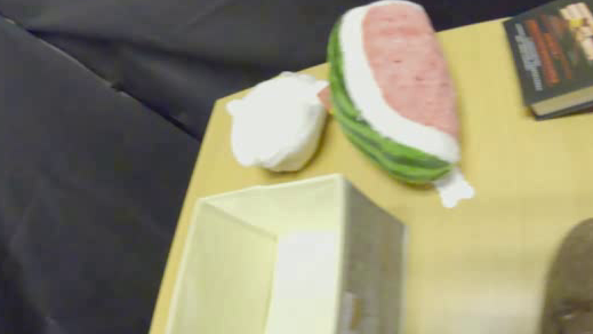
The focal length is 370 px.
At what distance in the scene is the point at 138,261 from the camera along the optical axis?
0.967 metres

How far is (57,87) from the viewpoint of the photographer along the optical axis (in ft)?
2.704

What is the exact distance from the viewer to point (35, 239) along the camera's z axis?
765 mm

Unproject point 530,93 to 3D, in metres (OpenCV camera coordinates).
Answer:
(0.284, -0.105, 0.371)

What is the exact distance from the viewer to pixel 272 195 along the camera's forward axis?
36.8 centimetres

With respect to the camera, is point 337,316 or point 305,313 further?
point 305,313

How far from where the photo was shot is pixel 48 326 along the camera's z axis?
0.745 meters

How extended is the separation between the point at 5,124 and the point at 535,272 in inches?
43.47

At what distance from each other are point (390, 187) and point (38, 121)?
0.873 meters

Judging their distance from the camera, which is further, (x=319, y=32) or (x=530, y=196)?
(x=319, y=32)

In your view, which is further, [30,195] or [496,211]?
[30,195]

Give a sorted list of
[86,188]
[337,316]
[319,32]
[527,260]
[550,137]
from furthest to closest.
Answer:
[86,188] → [319,32] → [550,137] → [527,260] → [337,316]

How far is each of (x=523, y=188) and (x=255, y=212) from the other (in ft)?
1.035

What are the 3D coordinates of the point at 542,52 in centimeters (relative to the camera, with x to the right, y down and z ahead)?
(31.4, -17.1, 36.8)

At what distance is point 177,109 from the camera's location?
3.431 ft

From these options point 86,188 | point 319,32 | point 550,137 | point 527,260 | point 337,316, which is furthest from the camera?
point 86,188

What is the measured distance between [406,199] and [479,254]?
0.424ft

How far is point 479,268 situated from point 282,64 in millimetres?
659

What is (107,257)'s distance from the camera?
90.1 centimetres

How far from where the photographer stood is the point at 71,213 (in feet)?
2.764

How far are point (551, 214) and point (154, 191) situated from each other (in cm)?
97.9

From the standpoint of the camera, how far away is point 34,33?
77.9 centimetres

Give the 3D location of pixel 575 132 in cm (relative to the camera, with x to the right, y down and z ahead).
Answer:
(33.8, -5.4, 34.6)
